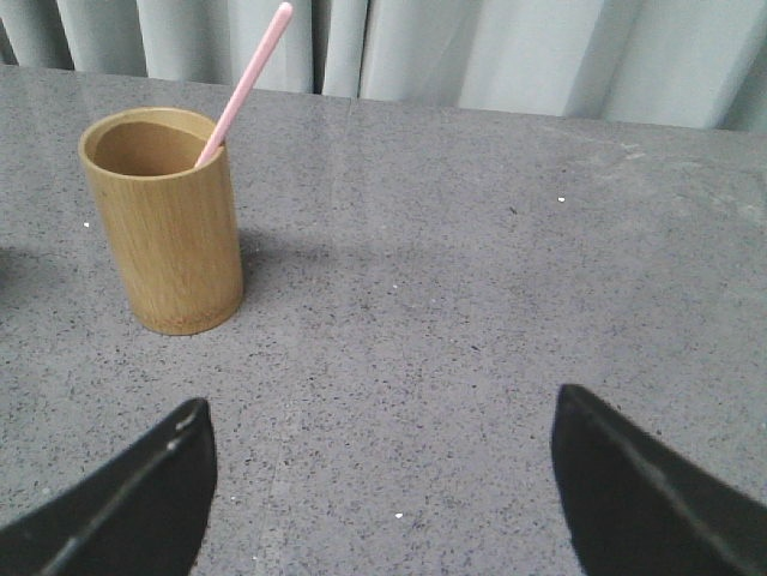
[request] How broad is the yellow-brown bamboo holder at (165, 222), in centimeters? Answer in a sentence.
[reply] The true width of the yellow-brown bamboo holder at (165, 222) is 7.5 centimeters.
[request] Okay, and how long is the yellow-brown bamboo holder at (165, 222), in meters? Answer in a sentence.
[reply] Lengthwise, the yellow-brown bamboo holder at (165, 222) comes in at around 0.148 meters.
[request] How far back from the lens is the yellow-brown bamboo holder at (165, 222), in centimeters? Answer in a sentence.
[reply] The range from the camera to the yellow-brown bamboo holder at (165, 222) is 33.5 centimeters.
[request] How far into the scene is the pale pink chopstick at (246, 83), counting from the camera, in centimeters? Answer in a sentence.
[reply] From where the picture was taken, the pale pink chopstick at (246, 83) is about 31.9 centimeters away.
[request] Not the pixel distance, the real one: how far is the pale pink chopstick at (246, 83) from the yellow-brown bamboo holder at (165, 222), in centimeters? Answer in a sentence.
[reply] Measured point to point, the pale pink chopstick at (246, 83) and the yellow-brown bamboo holder at (165, 222) are 9.0 centimeters apart.
